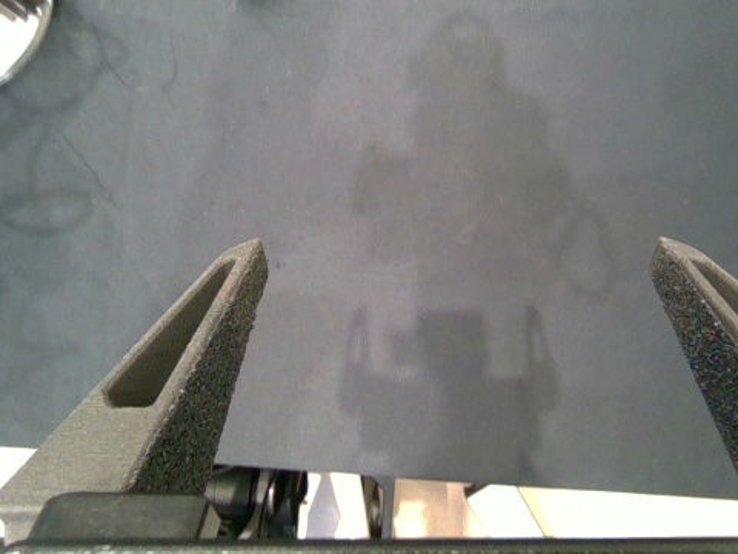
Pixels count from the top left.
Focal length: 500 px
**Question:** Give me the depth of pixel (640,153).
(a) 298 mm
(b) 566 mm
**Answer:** a

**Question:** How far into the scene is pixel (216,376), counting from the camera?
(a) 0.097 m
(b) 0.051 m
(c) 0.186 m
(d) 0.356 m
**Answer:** a

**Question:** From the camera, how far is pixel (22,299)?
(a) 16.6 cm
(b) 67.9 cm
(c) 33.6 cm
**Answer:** c

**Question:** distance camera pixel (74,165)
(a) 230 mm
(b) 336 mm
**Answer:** b

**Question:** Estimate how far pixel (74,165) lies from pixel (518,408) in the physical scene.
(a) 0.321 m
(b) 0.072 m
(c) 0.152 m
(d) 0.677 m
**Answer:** a

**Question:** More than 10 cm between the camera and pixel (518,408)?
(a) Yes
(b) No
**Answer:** a

